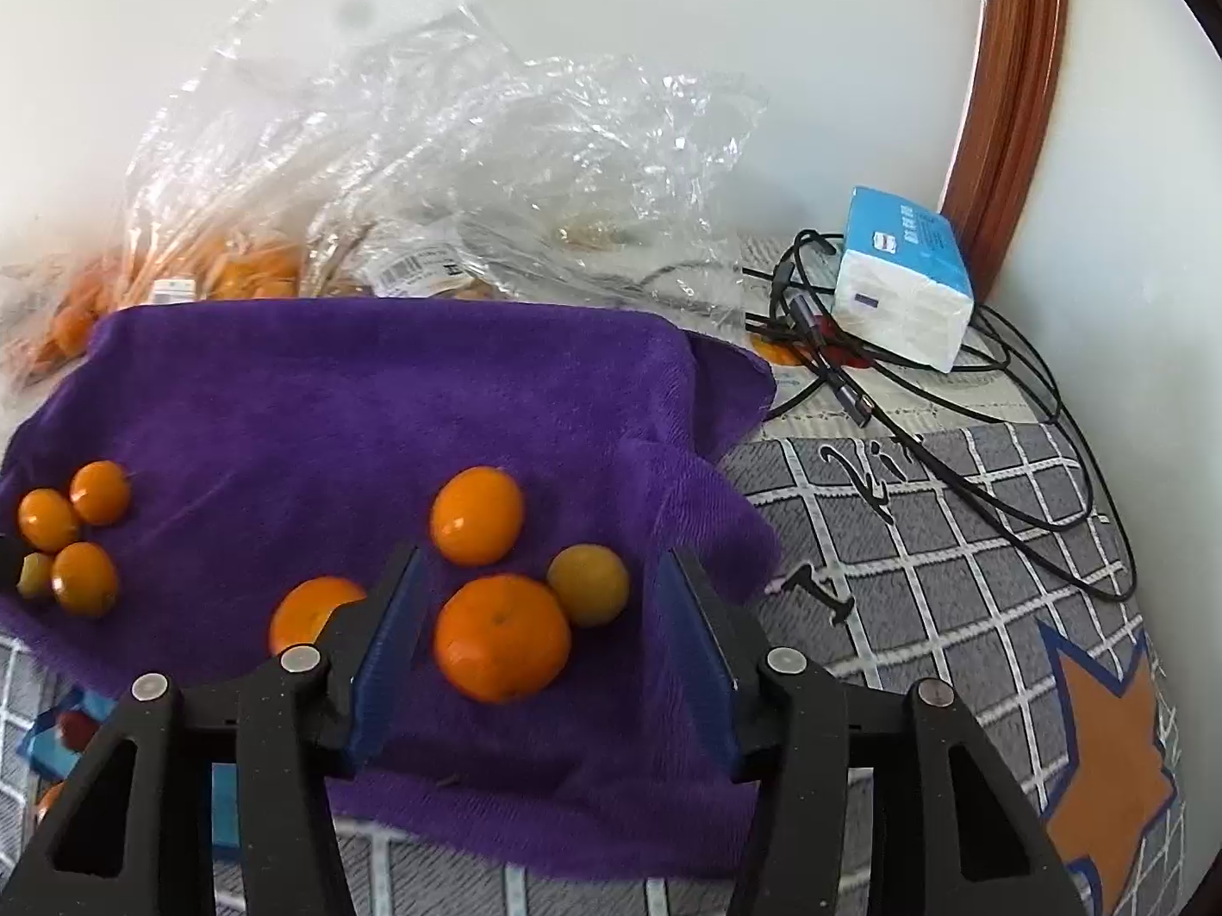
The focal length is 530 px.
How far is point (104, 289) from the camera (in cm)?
30.6
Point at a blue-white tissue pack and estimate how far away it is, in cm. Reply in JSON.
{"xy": [903, 292], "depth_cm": 24.8}
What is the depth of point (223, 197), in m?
0.29
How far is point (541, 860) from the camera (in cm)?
10.4
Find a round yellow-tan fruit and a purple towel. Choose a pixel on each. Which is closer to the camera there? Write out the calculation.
Round yellow-tan fruit: pixel (587, 576), depth ≈ 16.3 cm
Purple towel: pixel (285, 439), depth ≈ 23.1 cm
Comparison: 16.3 < 23.1
Answer: round yellow-tan fruit
